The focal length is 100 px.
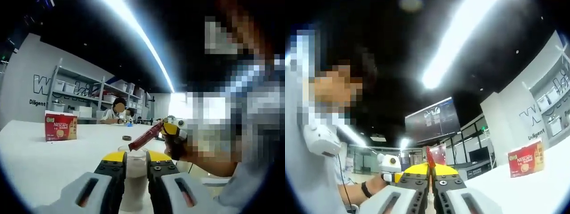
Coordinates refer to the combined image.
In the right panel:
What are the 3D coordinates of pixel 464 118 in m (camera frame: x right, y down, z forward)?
(1.498, 0.443, 3.823)

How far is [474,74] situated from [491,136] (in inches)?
71.05

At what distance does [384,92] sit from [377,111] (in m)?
0.933

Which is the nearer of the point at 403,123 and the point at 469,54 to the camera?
the point at 469,54

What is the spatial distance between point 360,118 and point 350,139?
2.618 meters

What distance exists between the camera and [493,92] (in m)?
2.548

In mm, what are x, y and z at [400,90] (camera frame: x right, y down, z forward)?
(-680, -415, 2380)

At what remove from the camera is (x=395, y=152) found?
5.109 metres

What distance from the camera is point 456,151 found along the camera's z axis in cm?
472.4

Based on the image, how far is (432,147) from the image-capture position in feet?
3.040

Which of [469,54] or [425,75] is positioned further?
[425,75]

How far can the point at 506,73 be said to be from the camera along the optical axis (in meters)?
1.904

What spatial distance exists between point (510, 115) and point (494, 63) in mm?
1482

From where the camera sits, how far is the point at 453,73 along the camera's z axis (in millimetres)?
2075

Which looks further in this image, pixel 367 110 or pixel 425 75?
pixel 367 110

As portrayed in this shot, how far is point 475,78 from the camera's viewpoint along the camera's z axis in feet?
7.082

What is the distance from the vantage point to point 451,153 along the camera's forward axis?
16.219 feet

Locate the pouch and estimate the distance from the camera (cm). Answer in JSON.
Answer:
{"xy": [430, 157], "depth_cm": 9.4}
